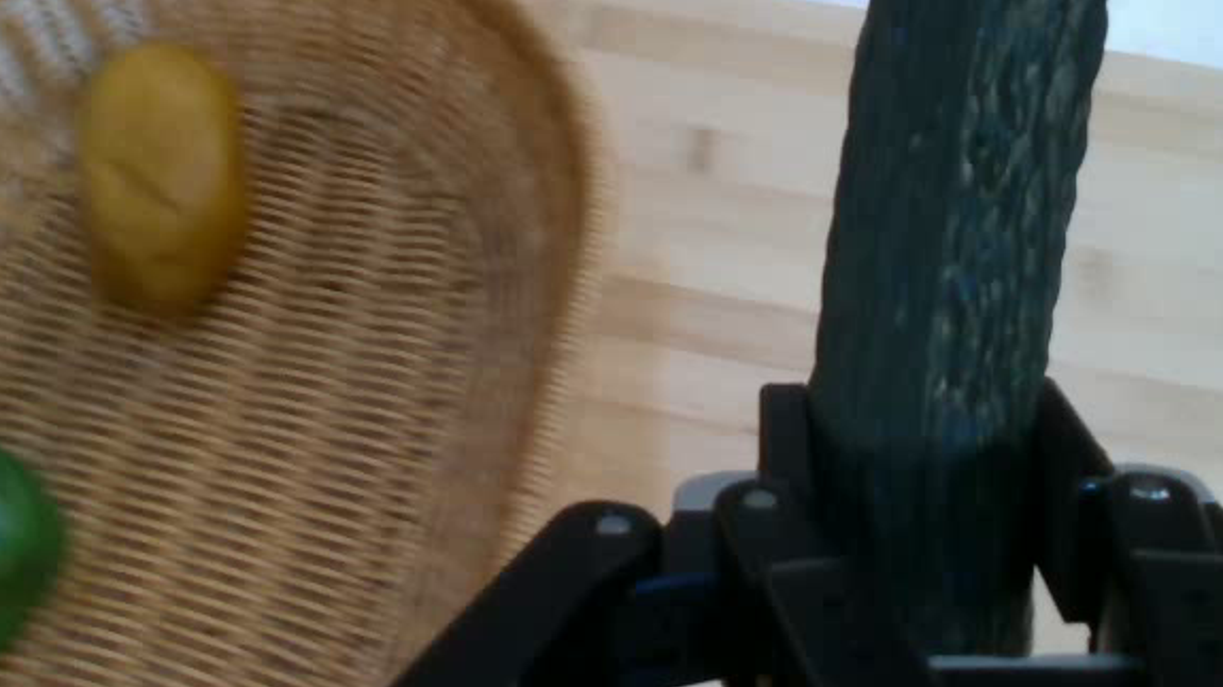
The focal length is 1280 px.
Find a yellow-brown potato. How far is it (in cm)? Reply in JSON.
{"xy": [160, 177], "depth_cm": 40.8}
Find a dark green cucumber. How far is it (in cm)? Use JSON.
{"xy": [970, 147], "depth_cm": 15.2}
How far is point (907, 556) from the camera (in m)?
0.158
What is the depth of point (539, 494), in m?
0.351
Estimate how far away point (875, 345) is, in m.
0.158
